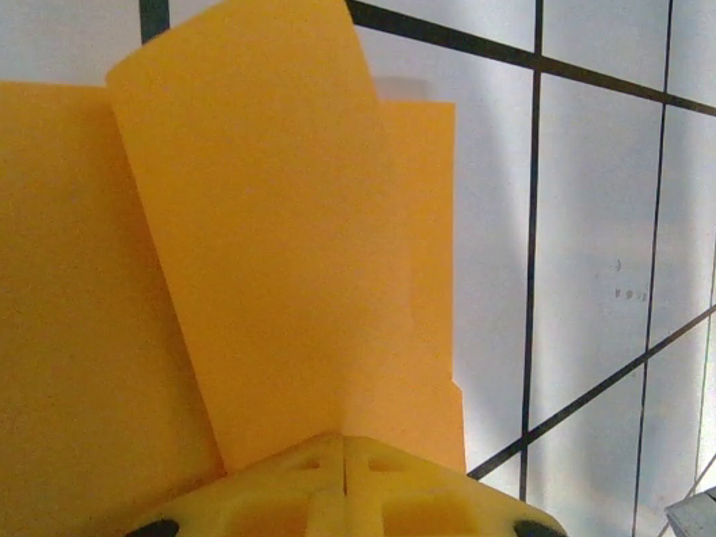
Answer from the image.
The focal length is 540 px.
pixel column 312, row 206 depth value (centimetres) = 7.2
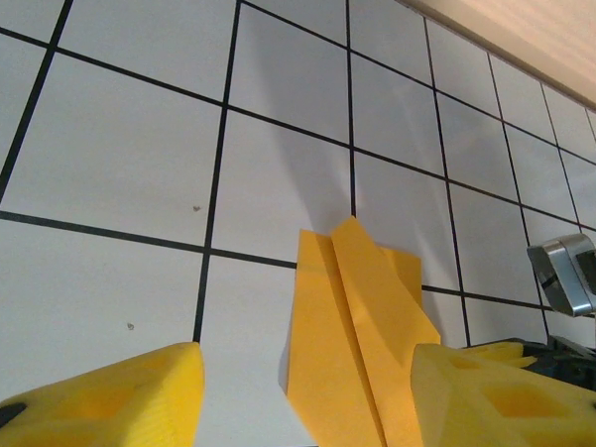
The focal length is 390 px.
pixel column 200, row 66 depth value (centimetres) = 25.8
